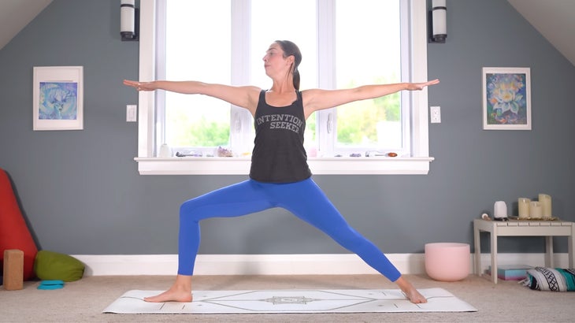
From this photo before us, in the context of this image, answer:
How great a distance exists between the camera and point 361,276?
380 cm

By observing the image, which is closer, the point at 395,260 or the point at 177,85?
the point at 177,85

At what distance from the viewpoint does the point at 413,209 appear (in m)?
3.98

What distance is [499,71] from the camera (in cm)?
405

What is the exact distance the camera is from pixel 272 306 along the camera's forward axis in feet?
9.01

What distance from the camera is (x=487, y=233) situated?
156 inches

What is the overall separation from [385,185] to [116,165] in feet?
6.59

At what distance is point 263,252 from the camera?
391cm

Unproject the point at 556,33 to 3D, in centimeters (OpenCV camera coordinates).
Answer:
(198, -94, 391)

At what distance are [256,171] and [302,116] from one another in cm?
39

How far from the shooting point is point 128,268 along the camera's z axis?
3879mm

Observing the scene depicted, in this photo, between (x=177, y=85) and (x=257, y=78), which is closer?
(x=177, y=85)

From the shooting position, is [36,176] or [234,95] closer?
[234,95]

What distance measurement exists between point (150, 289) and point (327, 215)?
4.35ft

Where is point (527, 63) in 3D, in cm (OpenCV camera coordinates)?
(184, -75, 407)

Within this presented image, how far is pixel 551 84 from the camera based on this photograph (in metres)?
4.07

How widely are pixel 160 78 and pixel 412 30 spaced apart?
1966 millimetres

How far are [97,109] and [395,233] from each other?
2.42 meters

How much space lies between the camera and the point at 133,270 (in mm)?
3875

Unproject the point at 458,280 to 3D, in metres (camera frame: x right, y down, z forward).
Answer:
(1.15, 0.80, 3.57)

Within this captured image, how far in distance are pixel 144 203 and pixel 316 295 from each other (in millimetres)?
1575
